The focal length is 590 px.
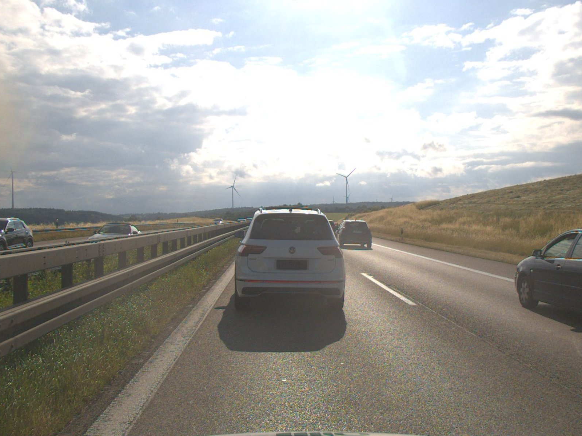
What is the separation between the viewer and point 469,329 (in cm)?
825

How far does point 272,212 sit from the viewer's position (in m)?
9.31

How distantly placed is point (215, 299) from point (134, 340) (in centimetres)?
426

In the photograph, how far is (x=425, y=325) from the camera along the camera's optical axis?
341 inches

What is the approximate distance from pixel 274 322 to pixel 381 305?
8.23 ft

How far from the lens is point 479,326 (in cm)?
844

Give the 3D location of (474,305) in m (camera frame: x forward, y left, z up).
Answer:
(10.69, -3.34, -1.52)

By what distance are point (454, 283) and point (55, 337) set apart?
416 inches

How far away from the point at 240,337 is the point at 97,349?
266cm

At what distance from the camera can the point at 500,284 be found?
562 inches

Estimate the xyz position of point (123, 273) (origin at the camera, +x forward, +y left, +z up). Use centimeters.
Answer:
(890, 253, -81)

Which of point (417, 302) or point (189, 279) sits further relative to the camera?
point (189, 279)

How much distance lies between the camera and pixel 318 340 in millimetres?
7433

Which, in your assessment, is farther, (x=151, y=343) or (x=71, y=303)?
(x=151, y=343)

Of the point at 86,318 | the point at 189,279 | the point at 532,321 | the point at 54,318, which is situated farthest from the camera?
the point at 189,279

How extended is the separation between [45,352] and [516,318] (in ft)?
23.3

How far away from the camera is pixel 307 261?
8978 mm

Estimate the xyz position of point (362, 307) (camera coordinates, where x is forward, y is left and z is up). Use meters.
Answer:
(10.13, -1.24, -1.47)

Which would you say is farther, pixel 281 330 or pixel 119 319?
pixel 281 330

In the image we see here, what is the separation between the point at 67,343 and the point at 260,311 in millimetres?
3999

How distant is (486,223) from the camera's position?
5655 cm

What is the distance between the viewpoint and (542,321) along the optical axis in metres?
8.94

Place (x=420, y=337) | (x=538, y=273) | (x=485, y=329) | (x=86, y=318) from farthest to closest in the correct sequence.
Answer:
(x=538, y=273) > (x=485, y=329) > (x=420, y=337) > (x=86, y=318)
